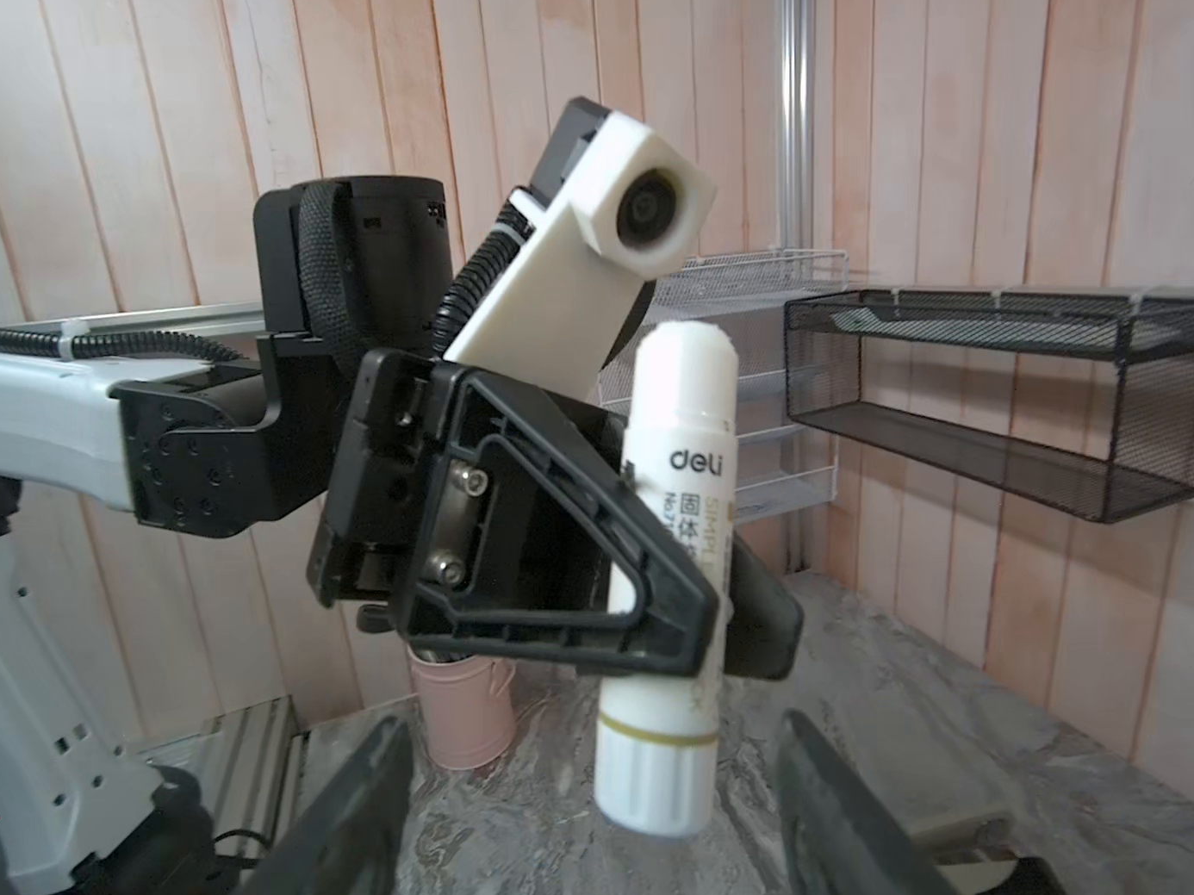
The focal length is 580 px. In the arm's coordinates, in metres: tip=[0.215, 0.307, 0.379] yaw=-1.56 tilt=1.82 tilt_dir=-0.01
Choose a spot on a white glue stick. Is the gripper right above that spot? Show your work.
White glue stick: pixel (683, 400)
Spot straight below the gripper: below the picture
Gap right in the picture ≈ 0.024 m
Gap up in the picture ≈ 0.036 m
Picture right, in the arm's axes = (cos(yaw), sin(yaw)) = (cos(-1.56), sin(-1.56)) = (0.011, -1.000)
Picture up, in the arm's axes = (-sin(yaw), cos(yaw)) = (1.000, 0.011)
Move = gap right · picture right + gap up · picture up = 0.024 · (0.011, -1.000) + 0.036 · (1.000, 0.011) = (0.036, -0.024) m
New position = tip + move = (0.215, 0.307) + (0.036, -0.024) = (0.251, 0.283) m
Distance to move = √(0.036² + (-0.024)²) = 0.043 m
Lined up (within 0.02 m)? 0.043 ≥ 0.02, so no
